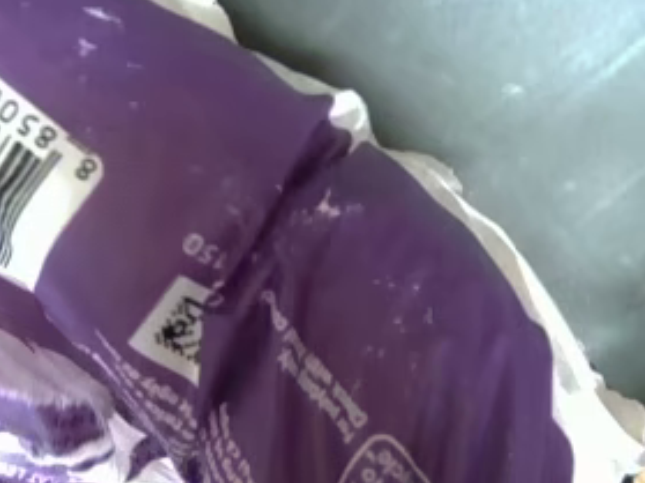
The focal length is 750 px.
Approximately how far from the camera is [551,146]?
0.132m

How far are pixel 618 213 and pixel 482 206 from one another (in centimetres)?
2.6

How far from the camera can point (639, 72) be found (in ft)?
0.415

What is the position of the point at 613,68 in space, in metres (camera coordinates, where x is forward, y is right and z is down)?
(0.126, 0.049, -0.029)

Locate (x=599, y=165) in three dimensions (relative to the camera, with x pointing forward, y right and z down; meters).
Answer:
(0.133, 0.049, -0.013)

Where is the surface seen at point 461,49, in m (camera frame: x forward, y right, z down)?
(0.124, 0.023, -0.031)

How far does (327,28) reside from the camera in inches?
4.78

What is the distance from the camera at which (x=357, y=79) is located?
12.5 centimetres

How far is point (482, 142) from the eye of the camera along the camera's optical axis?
0.430 feet

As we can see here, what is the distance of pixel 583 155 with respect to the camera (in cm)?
13.3

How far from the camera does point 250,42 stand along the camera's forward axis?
0.122 meters

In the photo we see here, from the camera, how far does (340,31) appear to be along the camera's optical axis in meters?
0.121

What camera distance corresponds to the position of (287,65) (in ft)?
0.406
